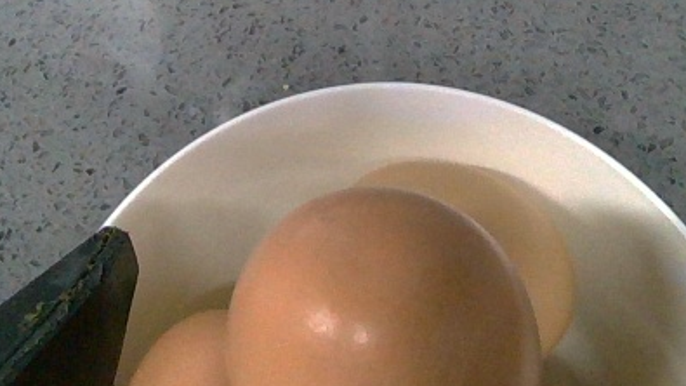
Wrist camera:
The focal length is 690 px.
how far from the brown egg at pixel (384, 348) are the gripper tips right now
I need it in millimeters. 22mm.
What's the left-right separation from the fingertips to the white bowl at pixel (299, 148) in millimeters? Left by 17mm.
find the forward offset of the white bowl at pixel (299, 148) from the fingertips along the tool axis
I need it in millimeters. 42mm.
